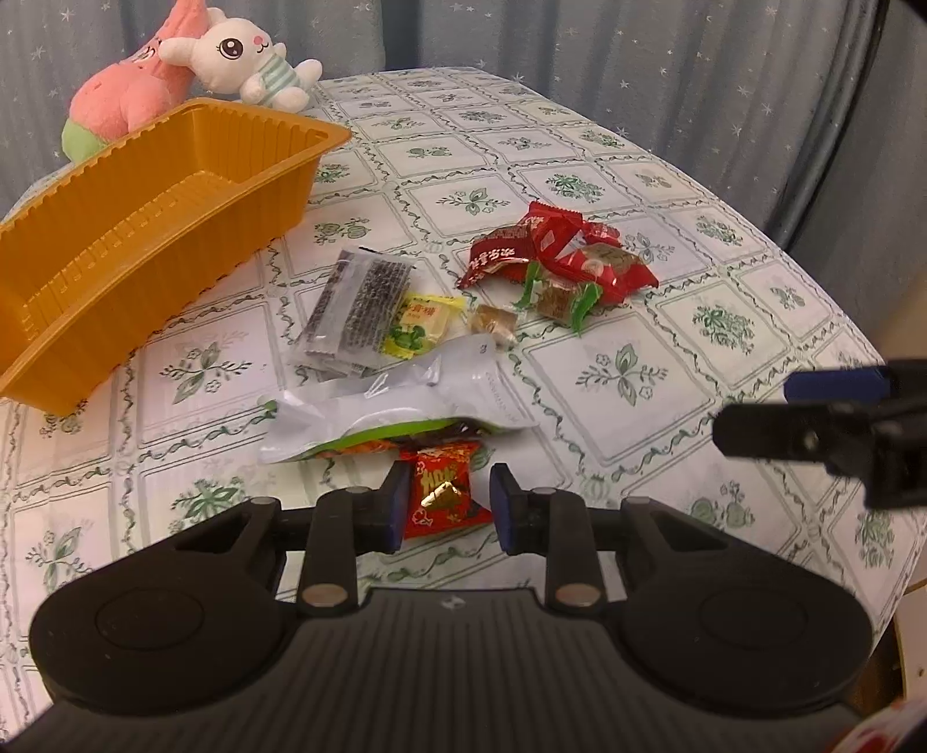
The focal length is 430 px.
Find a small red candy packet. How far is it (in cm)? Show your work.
Pixel: (442, 505)
Opposite edges: (437, 447), (448, 530)
Size in pixels = √((448 - 437)² + (530 - 447)²) = 84 px
Physical size ≈ 3.1 cm
Depth = focal length · physical size / size in pixels = 430 · 3.1 / 84 = 15.9 cm
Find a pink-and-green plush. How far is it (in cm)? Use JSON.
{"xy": [139, 87], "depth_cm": 26.7}
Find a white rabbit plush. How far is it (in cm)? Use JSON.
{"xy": [233, 58], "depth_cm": 32.2}
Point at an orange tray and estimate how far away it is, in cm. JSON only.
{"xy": [108, 255], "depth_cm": 25.2}
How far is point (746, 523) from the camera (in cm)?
16.0
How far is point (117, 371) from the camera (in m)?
0.194
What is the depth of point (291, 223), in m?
0.270
